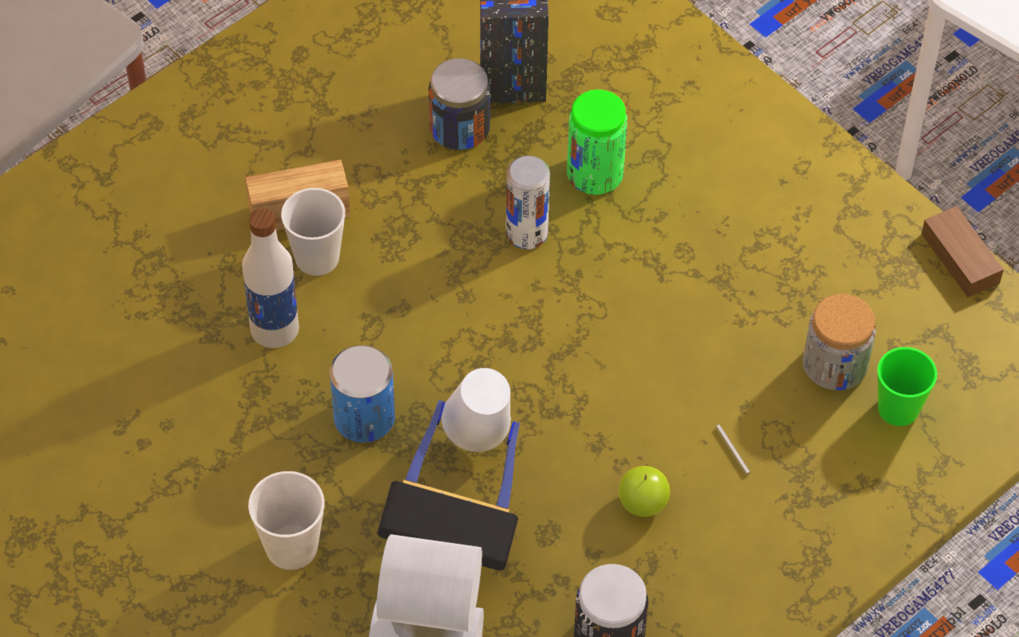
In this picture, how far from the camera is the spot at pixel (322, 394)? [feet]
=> It's roughly 10.8 feet from the lens.
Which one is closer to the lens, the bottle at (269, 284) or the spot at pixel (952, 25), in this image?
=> The bottle at (269, 284), I think.
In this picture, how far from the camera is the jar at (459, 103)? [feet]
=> I'd say 11.2 feet.
